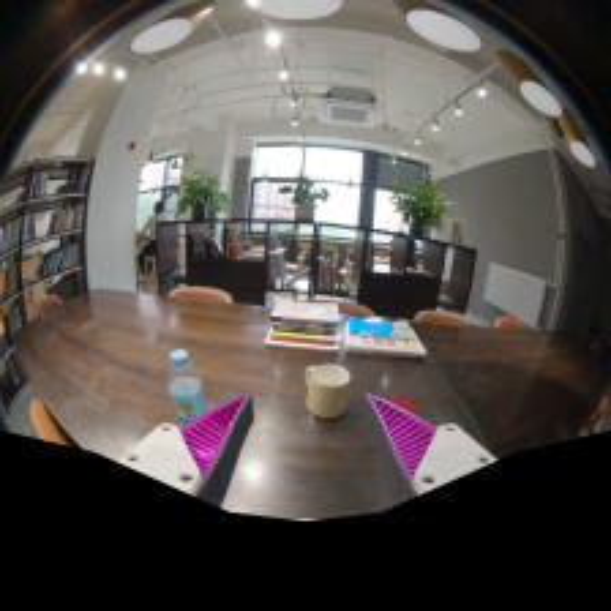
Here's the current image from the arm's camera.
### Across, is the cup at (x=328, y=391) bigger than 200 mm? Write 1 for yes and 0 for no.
0

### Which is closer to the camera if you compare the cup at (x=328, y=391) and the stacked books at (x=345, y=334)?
The cup

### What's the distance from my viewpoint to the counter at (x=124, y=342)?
Approximately 642 mm

